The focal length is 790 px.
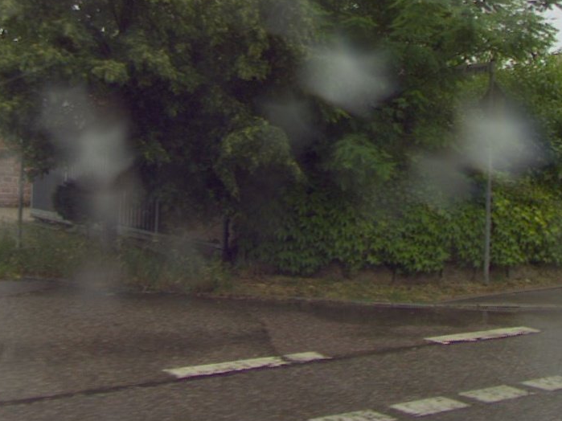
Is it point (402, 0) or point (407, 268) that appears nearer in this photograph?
point (402, 0)

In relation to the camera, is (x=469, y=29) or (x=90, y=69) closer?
(x=90, y=69)

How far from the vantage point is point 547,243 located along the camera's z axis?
12324 mm

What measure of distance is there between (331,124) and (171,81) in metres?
2.41

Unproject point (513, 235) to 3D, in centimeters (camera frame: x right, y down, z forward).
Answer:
(314, 30, 1198)

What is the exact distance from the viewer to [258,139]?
32.6 ft

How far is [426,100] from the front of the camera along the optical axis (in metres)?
12.3

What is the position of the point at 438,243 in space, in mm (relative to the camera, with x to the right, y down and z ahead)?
(2022, 405, 11268)

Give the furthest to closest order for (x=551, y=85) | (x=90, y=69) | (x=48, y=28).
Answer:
(x=551, y=85), (x=48, y=28), (x=90, y=69)

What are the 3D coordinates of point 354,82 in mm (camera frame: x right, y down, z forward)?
(889, -1553, 10293)

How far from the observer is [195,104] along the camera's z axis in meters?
12.0

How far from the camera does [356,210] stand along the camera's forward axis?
1094 centimetres

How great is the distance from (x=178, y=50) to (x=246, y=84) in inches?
40.6

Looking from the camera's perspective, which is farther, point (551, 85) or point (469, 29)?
point (551, 85)

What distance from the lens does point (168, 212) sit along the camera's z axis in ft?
41.7

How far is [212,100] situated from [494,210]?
14.4 feet

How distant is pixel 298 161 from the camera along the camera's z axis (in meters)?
10.9

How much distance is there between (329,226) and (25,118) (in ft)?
13.8

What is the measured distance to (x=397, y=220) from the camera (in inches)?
437

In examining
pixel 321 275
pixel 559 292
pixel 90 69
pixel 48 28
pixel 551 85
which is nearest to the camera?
pixel 90 69

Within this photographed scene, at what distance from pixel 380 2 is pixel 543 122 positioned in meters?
3.16

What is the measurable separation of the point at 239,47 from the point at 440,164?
11.8ft

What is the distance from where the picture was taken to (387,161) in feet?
36.2
